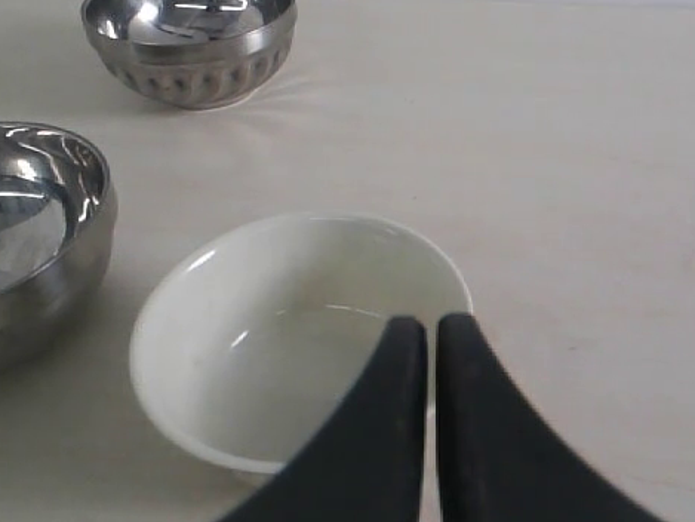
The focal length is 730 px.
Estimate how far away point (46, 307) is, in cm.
30.6
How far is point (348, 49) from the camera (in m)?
0.586
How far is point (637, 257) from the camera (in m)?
0.394
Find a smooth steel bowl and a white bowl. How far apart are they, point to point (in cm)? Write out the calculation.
Smooth steel bowl: pixel (25, 232), depth ≈ 35.5 cm
White bowl: pixel (300, 337), depth ≈ 34.4 cm
Difference across the image ≈ 14.2 cm
Depth difference = 35.5 - 34.4 = 1.1 cm
Distance = sqrt(difference across the image^2 + depth difference^2) = sqrt(14.2^2 + 1.1^2) = 14.2 cm
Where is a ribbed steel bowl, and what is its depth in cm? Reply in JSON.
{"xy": [193, 30], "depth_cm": 53.3}
